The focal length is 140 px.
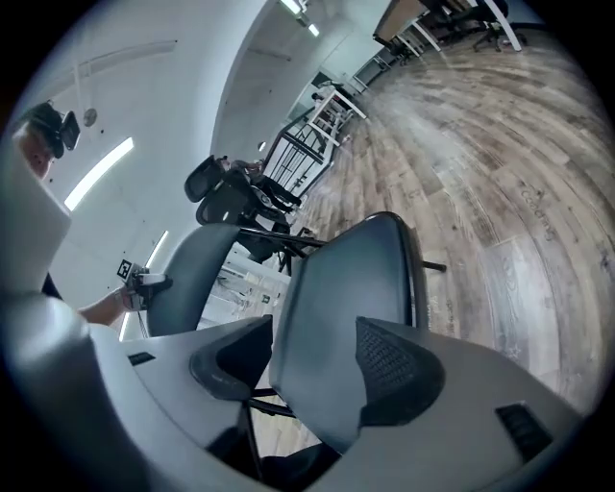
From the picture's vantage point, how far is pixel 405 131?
928 mm

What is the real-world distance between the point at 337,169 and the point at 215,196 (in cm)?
161.3

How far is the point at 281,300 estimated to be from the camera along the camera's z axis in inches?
60.47

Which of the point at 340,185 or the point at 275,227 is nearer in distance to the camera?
the point at 275,227

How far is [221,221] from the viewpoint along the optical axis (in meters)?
0.905

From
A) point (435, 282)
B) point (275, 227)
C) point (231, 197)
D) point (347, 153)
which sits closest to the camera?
point (435, 282)

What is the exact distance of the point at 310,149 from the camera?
230.8 centimetres

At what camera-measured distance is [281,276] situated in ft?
2.927

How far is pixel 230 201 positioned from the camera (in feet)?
3.079

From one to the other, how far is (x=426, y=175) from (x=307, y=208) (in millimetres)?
1698

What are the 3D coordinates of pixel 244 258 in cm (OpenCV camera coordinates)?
(-38.8, 7.7, 80.0)

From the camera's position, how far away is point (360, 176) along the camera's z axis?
123.9cm

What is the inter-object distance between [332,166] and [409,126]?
4.464 feet

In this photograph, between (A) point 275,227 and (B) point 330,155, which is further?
(B) point 330,155

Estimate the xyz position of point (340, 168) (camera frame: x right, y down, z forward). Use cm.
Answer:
(39.8, -102.4, 178.9)

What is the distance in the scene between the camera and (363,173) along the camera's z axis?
121.6cm

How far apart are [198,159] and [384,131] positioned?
3655 millimetres
